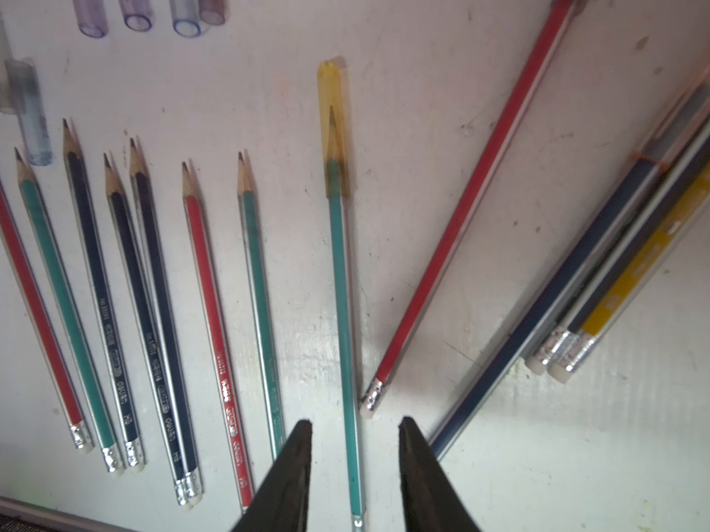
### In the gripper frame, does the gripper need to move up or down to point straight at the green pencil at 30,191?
up

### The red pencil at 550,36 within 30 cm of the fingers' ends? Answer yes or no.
yes

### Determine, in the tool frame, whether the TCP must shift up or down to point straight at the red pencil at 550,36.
up

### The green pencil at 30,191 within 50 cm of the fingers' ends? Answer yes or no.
yes

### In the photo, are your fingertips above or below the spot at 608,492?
above

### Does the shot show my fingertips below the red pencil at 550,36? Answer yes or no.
yes

